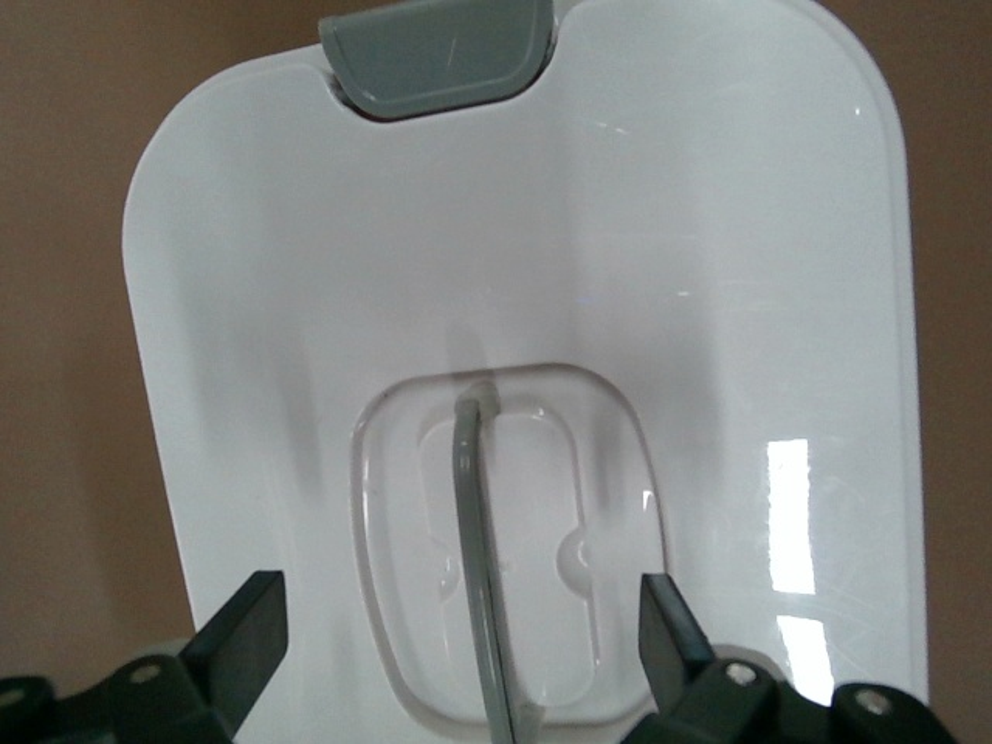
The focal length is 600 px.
To center the gripper on the white lid at pixel [512, 296], go left or right? Answer: right
Along the line the hand is pointing, how far ahead of the fingertips does the white lid at pixel [512, 296] lie, in centimeters? Roughly is fine. Don't use digits. Answer: one centimetre
How far is the grey handle at pixel [482, 575] from the end effector fingertips, in centimeters? Roughly is fine. Don't use digits. Answer: two centimetres
